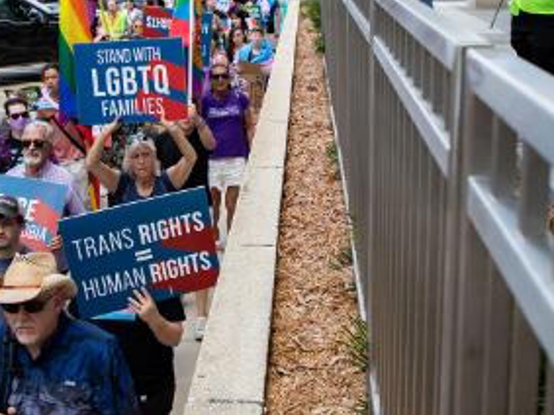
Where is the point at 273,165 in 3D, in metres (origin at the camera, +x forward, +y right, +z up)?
(9.12, -0.03, 0.36)

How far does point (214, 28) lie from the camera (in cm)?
1708

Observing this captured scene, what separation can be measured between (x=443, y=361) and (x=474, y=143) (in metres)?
0.44

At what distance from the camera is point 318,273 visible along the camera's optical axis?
6.29 m

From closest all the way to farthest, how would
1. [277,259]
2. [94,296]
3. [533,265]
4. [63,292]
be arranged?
[533,265], [63,292], [94,296], [277,259]

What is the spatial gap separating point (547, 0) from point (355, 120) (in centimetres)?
118

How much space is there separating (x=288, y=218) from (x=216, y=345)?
2623 millimetres

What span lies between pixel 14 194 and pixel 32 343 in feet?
8.73

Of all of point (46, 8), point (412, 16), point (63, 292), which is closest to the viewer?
point (412, 16)

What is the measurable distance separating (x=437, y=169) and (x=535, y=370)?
887 mm

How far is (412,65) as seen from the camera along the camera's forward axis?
8.53ft

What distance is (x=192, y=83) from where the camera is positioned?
9.20 metres

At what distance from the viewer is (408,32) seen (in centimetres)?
266

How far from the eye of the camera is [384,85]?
3.45 metres

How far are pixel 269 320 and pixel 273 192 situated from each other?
8.98 feet

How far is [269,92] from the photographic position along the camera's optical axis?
43.6ft

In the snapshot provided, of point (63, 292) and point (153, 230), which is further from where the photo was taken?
point (153, 230)

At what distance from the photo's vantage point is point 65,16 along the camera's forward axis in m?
8.72

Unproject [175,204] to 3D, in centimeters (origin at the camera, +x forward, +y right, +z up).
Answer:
(537, -52, 2)

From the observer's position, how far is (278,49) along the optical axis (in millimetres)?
18143

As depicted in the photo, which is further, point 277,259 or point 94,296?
point 277,259

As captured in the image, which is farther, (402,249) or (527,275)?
(402,249)

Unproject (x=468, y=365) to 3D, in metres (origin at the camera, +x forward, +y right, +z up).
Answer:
(1.59, 0.28, -0.23)
